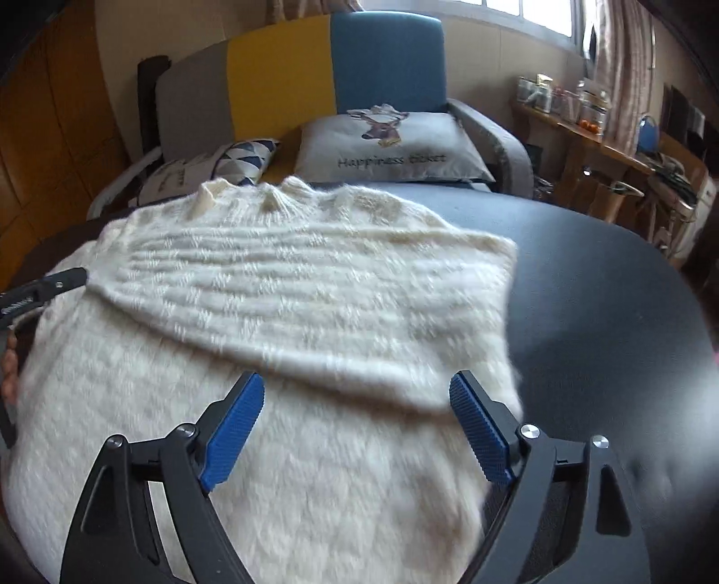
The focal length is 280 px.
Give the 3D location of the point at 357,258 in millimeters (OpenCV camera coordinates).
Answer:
(2, -29, 188)

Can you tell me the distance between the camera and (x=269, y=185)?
0.957 ft

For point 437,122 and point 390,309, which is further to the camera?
point 437,122

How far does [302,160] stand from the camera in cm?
67.0

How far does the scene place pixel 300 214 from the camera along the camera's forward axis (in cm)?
24.3

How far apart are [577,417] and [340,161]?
0.70 metres

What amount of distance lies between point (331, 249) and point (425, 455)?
0.474ft

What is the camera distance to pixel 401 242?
0.20 meters

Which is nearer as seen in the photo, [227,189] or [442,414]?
[442,414]

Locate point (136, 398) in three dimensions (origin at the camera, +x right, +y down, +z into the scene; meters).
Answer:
(-0.144, 0.065, 0.131)

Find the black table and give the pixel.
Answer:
(605, 287)

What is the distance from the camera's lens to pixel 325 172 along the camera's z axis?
656 mm

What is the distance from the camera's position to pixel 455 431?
0.379ft

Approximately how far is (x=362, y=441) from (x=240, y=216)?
9.11 inches

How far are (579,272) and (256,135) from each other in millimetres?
1009

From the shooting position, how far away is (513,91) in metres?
0.81

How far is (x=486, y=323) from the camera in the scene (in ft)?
0.43

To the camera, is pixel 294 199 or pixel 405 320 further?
pixel 294 199
